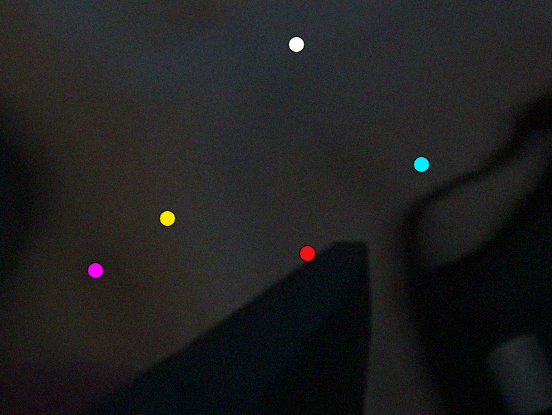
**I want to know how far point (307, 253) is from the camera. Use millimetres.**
411 millimetres.

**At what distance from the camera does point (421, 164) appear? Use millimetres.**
407 millimetres.

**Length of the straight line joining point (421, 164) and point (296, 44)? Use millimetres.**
86 millimetres.

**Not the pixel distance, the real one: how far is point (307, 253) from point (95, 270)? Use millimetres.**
95 millimetres.

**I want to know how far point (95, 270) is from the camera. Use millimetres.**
438 millimetres.

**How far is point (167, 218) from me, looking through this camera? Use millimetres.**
435 millimetres.

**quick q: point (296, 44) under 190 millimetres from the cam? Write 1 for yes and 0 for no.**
0

